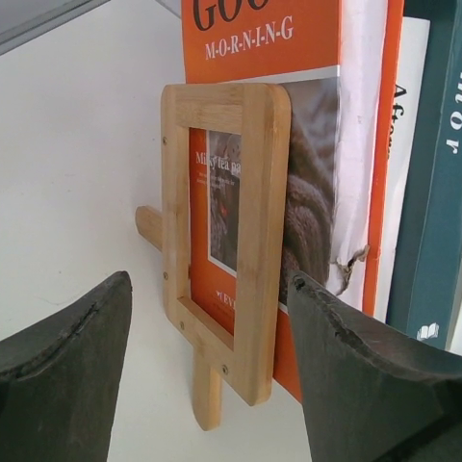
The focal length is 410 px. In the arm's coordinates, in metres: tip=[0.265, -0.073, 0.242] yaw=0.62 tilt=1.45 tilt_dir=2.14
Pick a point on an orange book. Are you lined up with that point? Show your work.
Orange book: pixel (305, 45)
Where the gripper would land, going straight down: (95, 396)
Error right in the image ≈ 0.035 m
Error up in the image ≈ 0.114 m
Image right, in the arm's axes = (cos(yaw), sin(yaw)) = (cos(0.62), sin(0.62)) = (0.814, 0.581)
Image up, in the arm's axes = (-sin(yaw), cos(yaw)) = (-0.581, 0.814)
Move = error right × image right + error up × image up = 0.035 × (0.814, 0.581) + 0.114 × (-0.581, 0.814) = (-0.038, 0.113) m
Goal = tip + move = (0.265, -0.073) + (-0.038, 0.113) = (0.227, 0.040) m
Length of the move = √((-0.038)² + 0.113²) = 0.119 m
Lined up (within 0.02 m)? 0.119 ≥ 0.02, so no
